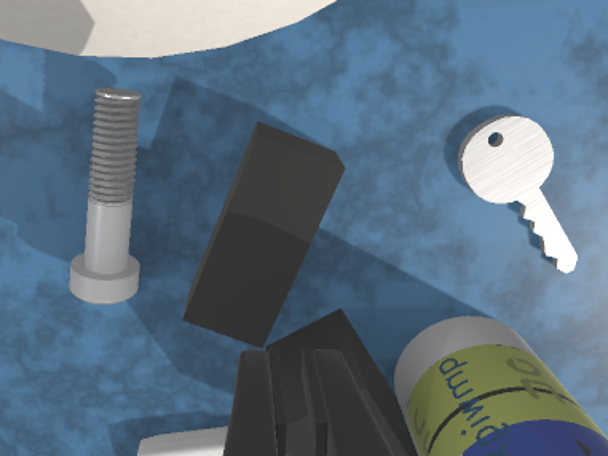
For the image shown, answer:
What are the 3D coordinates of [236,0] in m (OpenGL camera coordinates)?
(-0.005, 0.016, -0.038)

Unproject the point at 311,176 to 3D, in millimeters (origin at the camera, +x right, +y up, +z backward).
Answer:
(1, 13, -135)

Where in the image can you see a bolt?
(109,203)

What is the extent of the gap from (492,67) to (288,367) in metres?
0.097

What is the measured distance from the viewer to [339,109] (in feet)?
0.485

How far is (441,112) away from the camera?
151mm

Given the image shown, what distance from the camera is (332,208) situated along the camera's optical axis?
0.158m

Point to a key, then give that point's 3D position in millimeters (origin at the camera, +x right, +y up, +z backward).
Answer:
(516,177), at (56, 14, -156)

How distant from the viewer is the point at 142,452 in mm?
174

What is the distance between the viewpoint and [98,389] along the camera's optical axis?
17.3 cm

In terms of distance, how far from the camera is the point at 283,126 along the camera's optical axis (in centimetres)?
14.8

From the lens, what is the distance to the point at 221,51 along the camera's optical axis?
139 millimetres

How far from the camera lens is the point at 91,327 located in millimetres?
165

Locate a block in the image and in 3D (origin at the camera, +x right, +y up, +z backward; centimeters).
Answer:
[262, 235], at (-1.1, -0.2, -14.0)
